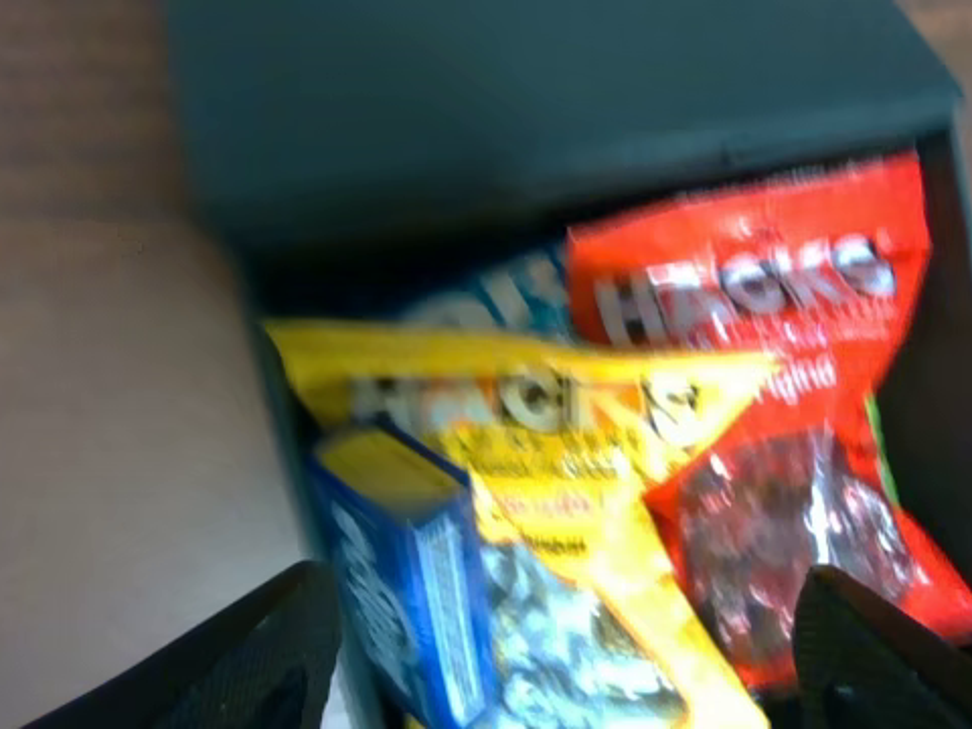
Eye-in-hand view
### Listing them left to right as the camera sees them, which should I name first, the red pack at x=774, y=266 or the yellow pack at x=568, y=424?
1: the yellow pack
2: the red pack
1

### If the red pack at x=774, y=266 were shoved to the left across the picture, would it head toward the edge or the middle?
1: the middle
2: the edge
1

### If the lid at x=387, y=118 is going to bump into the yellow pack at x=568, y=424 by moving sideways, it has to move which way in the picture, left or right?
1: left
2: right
2

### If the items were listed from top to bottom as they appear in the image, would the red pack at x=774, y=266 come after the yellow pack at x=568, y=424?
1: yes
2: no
2

